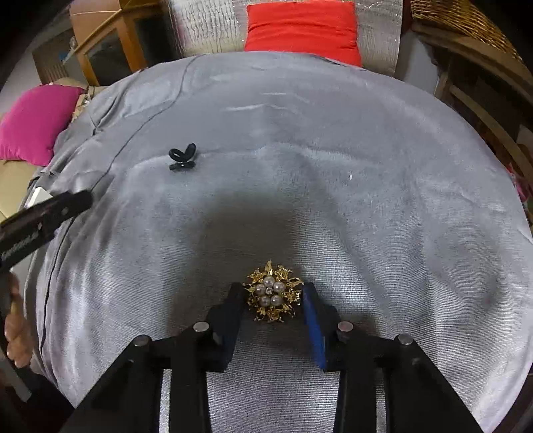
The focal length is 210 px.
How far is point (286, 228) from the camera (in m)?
0.146
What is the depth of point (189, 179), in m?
0.189
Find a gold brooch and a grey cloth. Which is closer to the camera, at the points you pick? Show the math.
Gold brooch: pixel (272, 293), depth: about 11.9 cm
Grey cloth: pixel (339, 173), depth: about 17.0 cm
Depths: 11.9 < 17.0
Closer to the camera: gold brooch
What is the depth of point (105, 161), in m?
0.261
